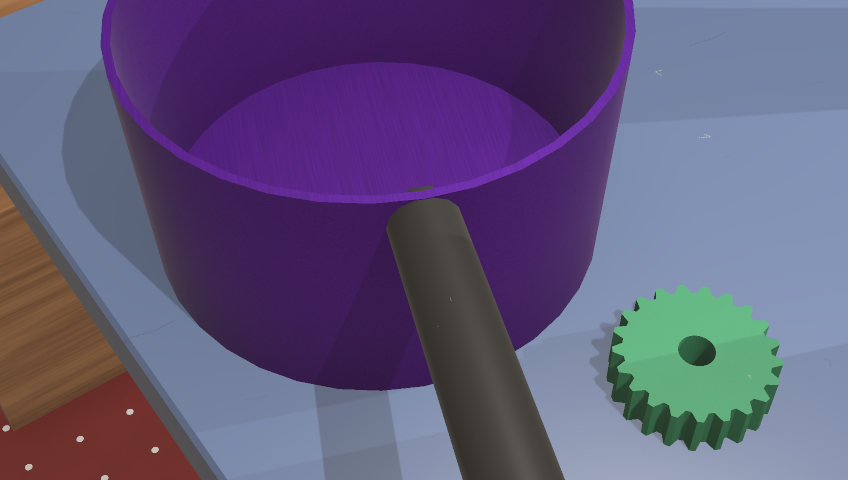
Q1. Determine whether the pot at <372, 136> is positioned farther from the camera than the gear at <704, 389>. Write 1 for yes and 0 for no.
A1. 1

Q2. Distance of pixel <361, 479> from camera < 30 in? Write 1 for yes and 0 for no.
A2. 1

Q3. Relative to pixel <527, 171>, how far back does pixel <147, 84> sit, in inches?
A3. 3.3 in.

